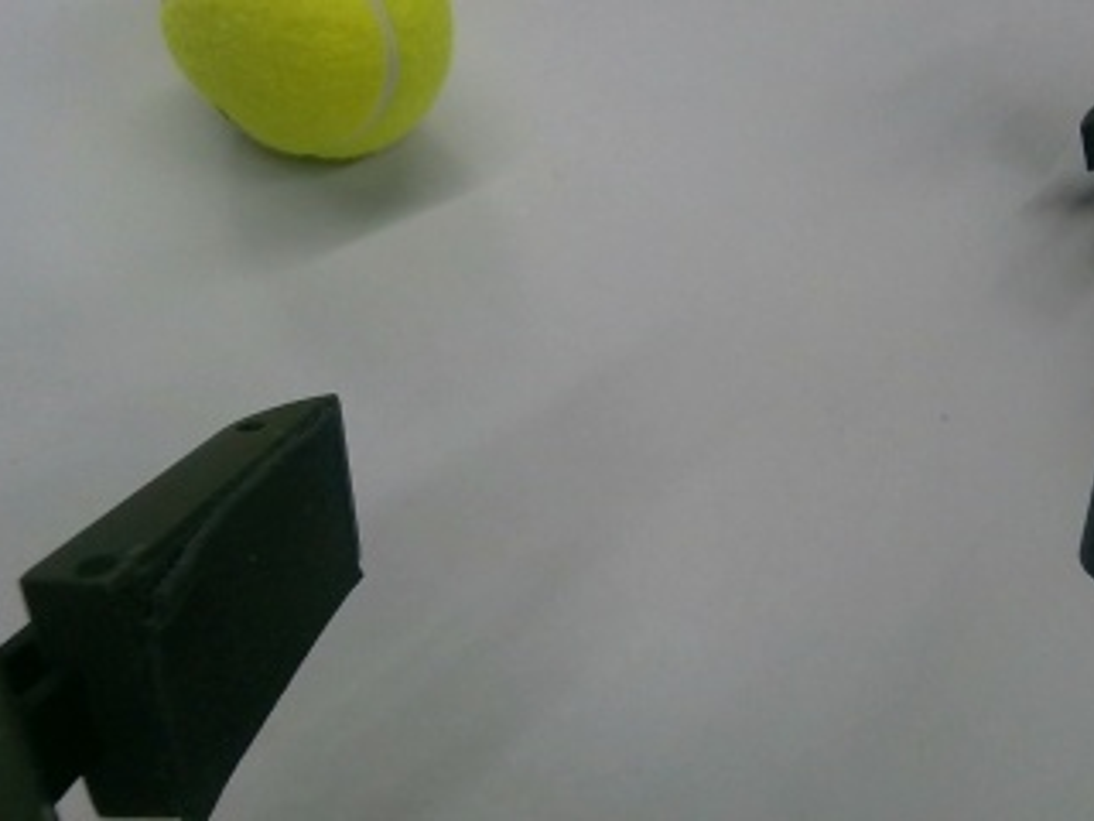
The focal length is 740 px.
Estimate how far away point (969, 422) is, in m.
0.230
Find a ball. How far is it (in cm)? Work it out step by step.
Location: (312, 70)
Edge pixels: (189, 80), (442, 80)
Size in the image = 442 − 189 = 253 px
Physical size ≈ 5.6 cm
Depth = focal length × physical size / size in the image = 740 × 5.6 / 253 = 16.4 cm
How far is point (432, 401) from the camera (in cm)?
18.0
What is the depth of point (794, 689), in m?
0.174
